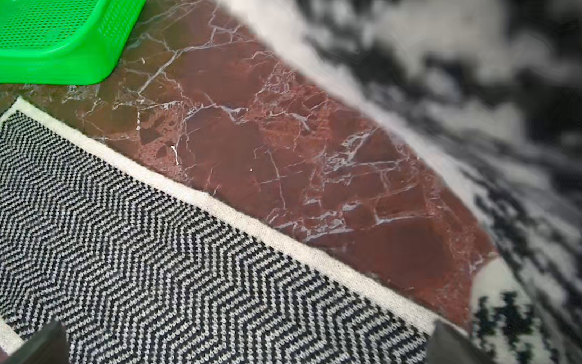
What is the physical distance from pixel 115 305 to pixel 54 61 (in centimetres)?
28.8

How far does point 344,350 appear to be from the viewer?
11.96 inches

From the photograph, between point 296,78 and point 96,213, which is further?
point 296,78

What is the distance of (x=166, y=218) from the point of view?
1.210ft

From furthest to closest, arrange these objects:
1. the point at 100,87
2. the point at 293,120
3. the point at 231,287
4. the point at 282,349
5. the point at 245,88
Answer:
the point at 100,87
the point at 245,88
the point at 293,120
the point at 231,287
the point at 282,349

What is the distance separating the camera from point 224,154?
395mm

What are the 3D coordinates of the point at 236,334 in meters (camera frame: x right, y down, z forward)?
(-0.048, 0.118, 0.317)

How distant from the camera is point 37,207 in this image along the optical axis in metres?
0.392

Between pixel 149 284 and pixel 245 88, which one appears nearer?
pixel 149 284

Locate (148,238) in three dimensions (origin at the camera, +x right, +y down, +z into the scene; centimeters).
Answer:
(-14.9, 5.3, 36.2)

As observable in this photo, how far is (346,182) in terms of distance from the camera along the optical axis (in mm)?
365

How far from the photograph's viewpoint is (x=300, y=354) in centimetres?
30.5

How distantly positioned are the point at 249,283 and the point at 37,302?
0.712 ft

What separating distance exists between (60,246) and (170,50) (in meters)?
0.274

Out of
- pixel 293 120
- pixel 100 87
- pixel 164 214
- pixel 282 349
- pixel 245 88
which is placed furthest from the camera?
pixel 100 87

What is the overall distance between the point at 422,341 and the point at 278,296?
0.114m

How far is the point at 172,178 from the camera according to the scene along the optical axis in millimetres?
390

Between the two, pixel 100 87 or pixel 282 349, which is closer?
pixel 282 349

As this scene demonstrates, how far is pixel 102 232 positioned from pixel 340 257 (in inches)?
9.73

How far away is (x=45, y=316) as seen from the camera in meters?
0.339

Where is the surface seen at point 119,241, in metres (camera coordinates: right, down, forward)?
(-0.180, 0.057, 0.363)

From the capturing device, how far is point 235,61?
0.450 metres

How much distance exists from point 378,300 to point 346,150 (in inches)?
5.33
